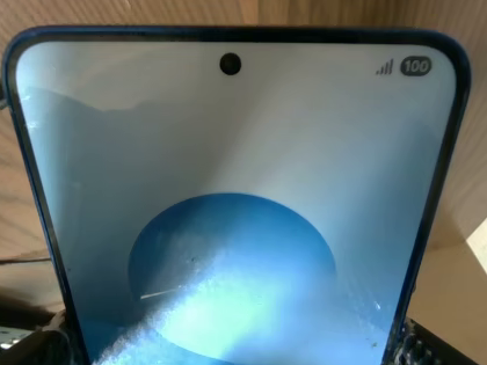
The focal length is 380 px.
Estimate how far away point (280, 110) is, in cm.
6.8
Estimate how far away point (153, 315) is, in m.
0.09
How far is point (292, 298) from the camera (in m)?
0.09
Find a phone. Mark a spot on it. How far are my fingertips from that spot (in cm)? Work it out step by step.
Where the fingertips would meet: pixel (233, 337), depth ≈ 9.5 cm
Phone: pixel (238, 150), depth ≈ 7.1 cm
Ahead = object depth - fingertip depth = 7.1 - 9.5 = -2.4 cm
Right of the fingertips ≈ 0.1 cm
Down from the fingertips ≈ -4.4 cm
Total distance = √(ahead² + right² + down²) = √((-2.4)² + 0.1² + (-4.4)²) = 5.0 cm
